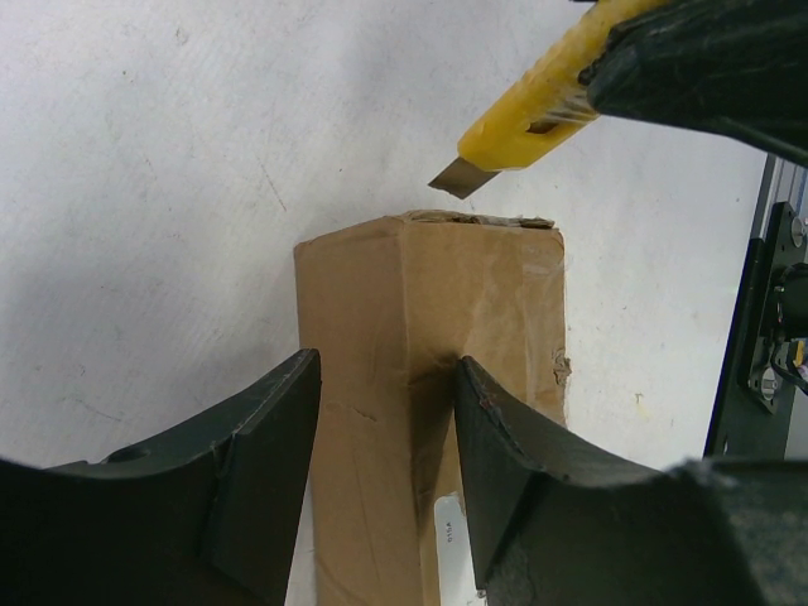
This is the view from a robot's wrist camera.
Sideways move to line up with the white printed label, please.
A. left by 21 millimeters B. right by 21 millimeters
B. right by 21 millimeters
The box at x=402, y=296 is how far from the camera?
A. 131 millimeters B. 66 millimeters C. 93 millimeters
A. 131 millimeters
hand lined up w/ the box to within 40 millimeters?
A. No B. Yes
B. Yes
